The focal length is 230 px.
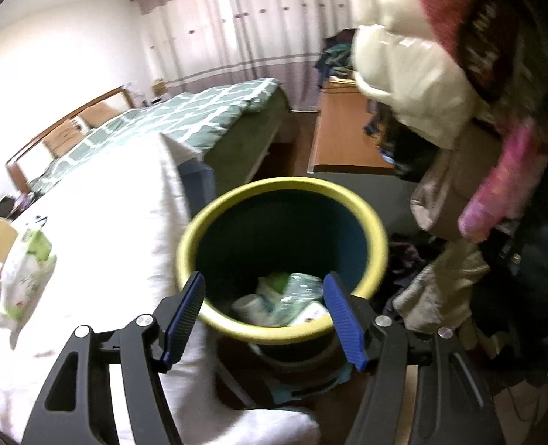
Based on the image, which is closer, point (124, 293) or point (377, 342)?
point (377, 342)

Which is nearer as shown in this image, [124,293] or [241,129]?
[124,293]

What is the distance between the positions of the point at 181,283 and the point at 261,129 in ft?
4.607

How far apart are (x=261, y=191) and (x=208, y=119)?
0.867m

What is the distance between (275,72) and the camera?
2443mm

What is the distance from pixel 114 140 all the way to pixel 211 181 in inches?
58.78

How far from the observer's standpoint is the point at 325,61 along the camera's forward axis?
173.1 cm

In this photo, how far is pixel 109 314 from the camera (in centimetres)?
14.2

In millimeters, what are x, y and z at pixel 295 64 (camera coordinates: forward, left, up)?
(2311, -288, 1959)

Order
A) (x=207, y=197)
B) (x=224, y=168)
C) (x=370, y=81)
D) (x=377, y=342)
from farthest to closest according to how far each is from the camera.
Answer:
1. (x=224, y=168)
2. (x=207, y=197)
3. (x=370, y=81)
4. (x=377, y=342)

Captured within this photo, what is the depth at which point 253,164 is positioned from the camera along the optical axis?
134.1 centimetres

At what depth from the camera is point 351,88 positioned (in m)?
1.273

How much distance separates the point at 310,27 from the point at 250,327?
3.023 meters

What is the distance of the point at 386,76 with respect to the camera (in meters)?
0.247

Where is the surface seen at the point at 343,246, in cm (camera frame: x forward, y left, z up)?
(31.5, -10.1, -3.4)

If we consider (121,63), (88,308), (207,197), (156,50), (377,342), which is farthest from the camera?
(156,50)

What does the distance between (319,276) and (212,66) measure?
125.93 inches

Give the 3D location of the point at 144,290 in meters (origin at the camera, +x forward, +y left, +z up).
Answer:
(0.160, 0.107, -0.057)

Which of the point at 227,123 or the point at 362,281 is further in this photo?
the point at 227,123

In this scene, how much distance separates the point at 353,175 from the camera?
0.578 metres

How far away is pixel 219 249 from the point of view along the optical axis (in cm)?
31.8

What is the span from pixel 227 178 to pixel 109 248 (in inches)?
34.66

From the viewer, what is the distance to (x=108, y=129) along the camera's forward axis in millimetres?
1767
